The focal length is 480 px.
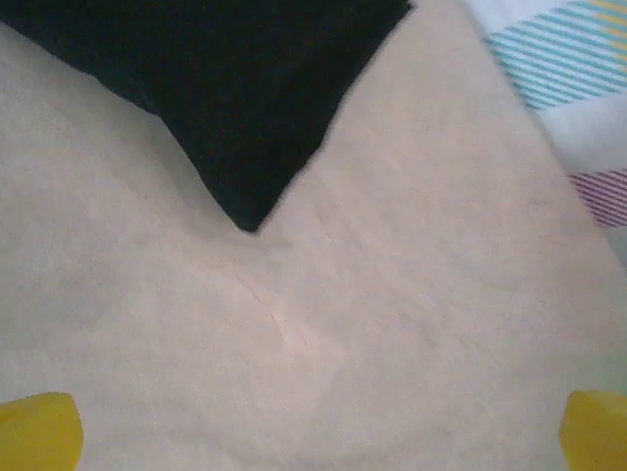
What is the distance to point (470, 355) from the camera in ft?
1.229

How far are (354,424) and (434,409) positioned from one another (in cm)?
7.7

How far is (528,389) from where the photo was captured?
422 mm

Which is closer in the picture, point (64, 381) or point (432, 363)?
point (64, 381)

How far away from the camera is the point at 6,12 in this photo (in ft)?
0.616

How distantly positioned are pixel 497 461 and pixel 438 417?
0.302 ft

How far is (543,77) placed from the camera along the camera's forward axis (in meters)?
0.388

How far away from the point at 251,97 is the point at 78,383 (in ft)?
0.505

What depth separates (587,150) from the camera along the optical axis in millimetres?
430

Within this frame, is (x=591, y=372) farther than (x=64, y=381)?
Yes

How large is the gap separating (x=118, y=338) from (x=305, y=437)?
0.425ft

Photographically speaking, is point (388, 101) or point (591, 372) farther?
point (591, 372)

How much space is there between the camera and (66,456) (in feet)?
0.293

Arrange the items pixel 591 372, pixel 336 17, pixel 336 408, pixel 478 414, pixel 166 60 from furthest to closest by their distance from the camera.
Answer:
pixel 591 372, pixel 478 414, pixel 336 408, pixel 336 17, pixel 166 60

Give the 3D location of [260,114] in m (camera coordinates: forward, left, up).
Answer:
(0.226, 0.025, 0.057)

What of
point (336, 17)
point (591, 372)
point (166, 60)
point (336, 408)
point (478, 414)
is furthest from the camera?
point (591, 372)

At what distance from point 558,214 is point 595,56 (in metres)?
0.147

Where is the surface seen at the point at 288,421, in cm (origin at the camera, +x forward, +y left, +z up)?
(28.2, 1.5, -11.0)

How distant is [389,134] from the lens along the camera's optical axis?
32.3cm

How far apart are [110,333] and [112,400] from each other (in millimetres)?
32

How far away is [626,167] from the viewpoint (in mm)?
424

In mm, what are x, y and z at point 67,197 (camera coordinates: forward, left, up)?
(215, 110, 17)

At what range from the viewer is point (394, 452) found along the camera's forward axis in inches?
13.00
